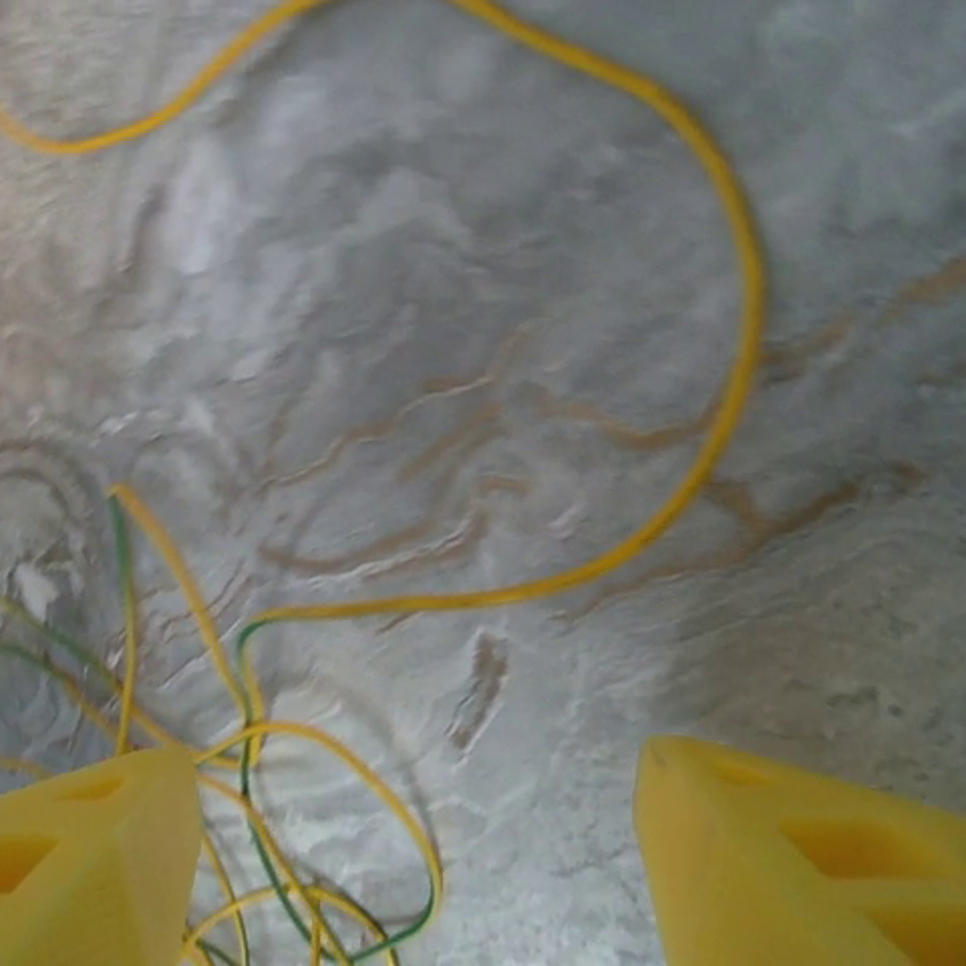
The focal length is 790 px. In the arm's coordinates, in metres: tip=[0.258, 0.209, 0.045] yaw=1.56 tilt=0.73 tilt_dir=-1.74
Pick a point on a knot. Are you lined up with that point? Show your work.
Knot: pixel (268, 808)
Going straight down, the gripper lands at: (545, 677)
Gap right in the picture ≈ -0.066 m
Gap up in the picture ≈ -0.059 m
Picture right, in the arm's axes = (cos(yaw), sin(yaw)) = (cos(1.56), sin(1.56)) = (0.011, 1.000)
Picture up, in the arm's axes = (-sin(yaw), cos(yaw)) = (-1.000, 0.011)
Move = gap right × picture right + gap up × picture up = -0.066 × (0.011, 1.000) + (-0.059) × (-1.000, 0.011) = (0.058, -0.067) m
New position = tip + move = (0.258, 0.209) + (0.058, -0.067) = (0.316, 0.142) m
Length of the move = √(0.058² + (-0.067)²) = 0.089 m
Lined up (within 0.02 m)? 0.089 ≥ 0.02, so no
